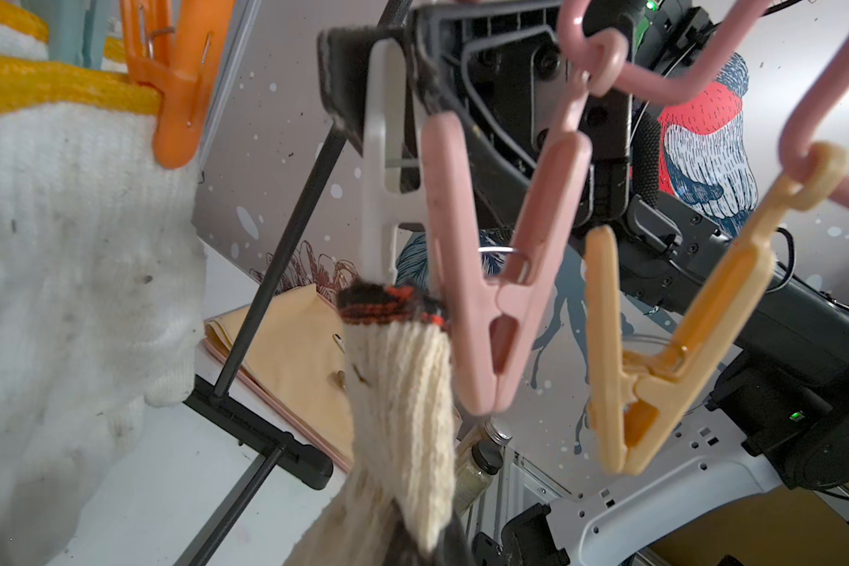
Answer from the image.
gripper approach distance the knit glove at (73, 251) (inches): 2.1
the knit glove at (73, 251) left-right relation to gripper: left
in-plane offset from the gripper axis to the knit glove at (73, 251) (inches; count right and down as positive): [-4.2, -1.7]
